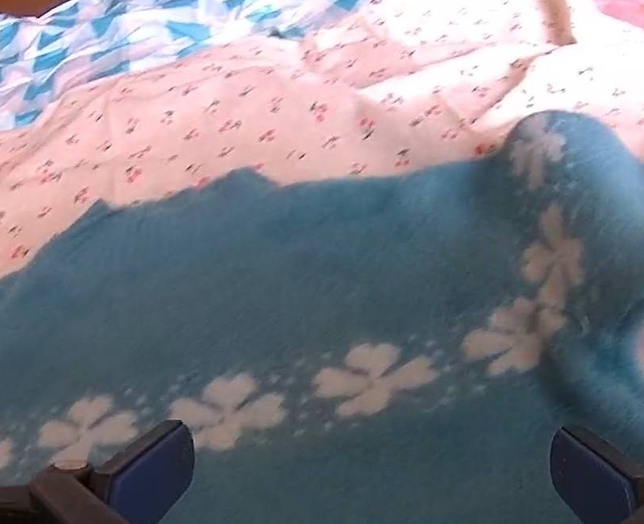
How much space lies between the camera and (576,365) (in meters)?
0.243

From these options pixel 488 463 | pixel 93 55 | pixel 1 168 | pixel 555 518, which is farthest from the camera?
pixel 93 55

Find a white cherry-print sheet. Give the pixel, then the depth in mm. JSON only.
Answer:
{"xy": [128, 152], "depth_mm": 487}

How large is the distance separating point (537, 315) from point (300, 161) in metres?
0.223

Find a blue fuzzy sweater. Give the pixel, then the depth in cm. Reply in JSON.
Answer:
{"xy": [287, 295], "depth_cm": 32.5}

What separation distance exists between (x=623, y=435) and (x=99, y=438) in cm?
24.0

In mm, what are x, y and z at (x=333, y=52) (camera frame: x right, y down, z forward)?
(9, -215, 588)

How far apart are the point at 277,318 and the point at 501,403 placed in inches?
4.91

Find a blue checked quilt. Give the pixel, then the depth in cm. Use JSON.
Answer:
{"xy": [207, 1], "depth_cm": 80.1}

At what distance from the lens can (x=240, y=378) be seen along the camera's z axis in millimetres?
289

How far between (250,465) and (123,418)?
7.1cm

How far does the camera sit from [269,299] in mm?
324

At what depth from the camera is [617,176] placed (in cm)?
27.8

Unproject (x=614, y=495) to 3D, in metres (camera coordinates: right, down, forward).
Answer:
(0.054, 0.043, 0.095)

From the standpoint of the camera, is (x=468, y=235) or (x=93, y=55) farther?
(x=93, y=55)

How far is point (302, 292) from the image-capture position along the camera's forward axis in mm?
325

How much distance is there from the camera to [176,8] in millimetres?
761

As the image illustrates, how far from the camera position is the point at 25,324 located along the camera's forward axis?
13.01 inches

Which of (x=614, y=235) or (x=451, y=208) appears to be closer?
(x=614, y=235)

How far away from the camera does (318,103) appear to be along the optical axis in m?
0.465
